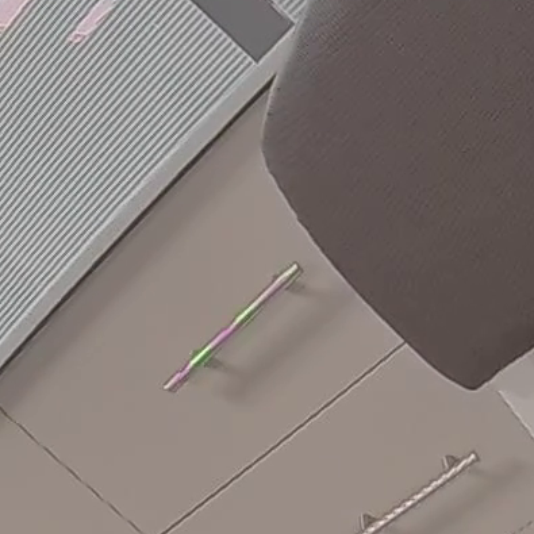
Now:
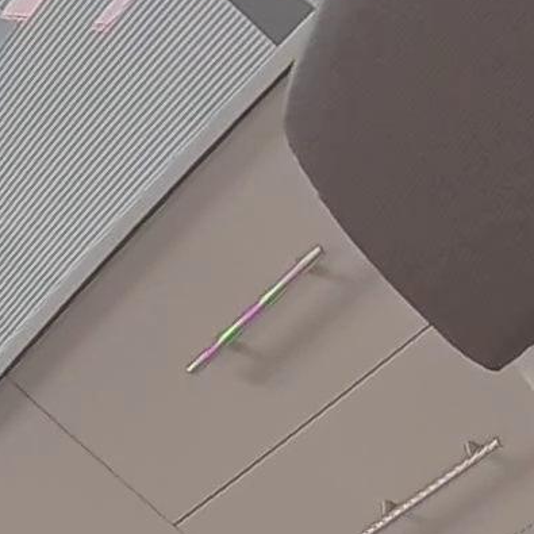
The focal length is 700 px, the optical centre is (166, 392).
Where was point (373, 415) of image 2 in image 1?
[351, 430]
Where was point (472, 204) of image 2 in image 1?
[450, 224]
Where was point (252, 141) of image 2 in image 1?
[230, 156]
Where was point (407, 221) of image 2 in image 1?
[385, 240]
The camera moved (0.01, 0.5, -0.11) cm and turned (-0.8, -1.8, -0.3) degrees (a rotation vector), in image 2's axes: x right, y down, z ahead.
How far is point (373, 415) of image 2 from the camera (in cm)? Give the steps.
Same point in image 1: (351, 430)
Lens distortion: small
Corrected for the turn = (351, 430) rotated by (0.8, 1.8, 0.3) degrees = (374, 422)
Shift in y = 422 − 415 = 7 px, too small to triangulate
Depth ≈ 59.3 cm
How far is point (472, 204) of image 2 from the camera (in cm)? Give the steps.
Same point in image 1: (450, 224)
Lens distortion: too large to triangulate
Depth ≈ 29.7 cm
